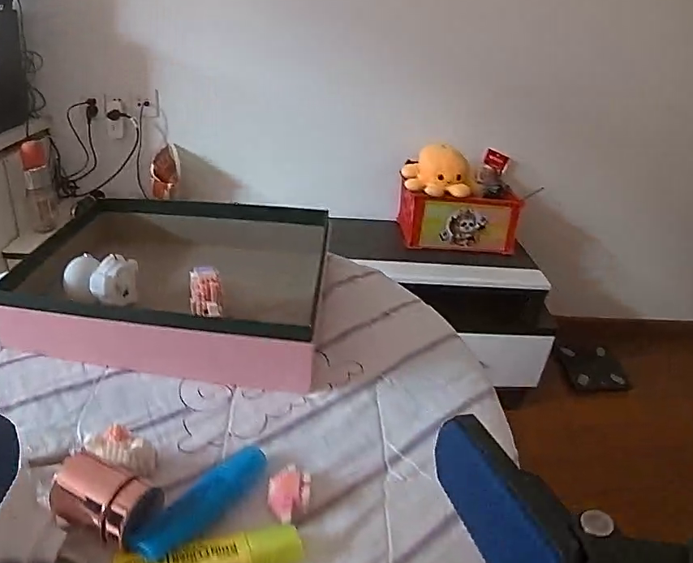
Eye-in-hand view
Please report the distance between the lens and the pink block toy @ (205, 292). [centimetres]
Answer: about 39.9 cm
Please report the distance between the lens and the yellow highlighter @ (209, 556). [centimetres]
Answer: about 22.9 cm
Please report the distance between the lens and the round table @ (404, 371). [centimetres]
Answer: about 40.3 cm
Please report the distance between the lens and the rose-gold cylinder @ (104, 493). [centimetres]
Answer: about 22.4 cm
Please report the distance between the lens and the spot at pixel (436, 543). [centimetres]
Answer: about 26.3 cm
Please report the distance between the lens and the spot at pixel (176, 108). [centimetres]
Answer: about 136.1 cm
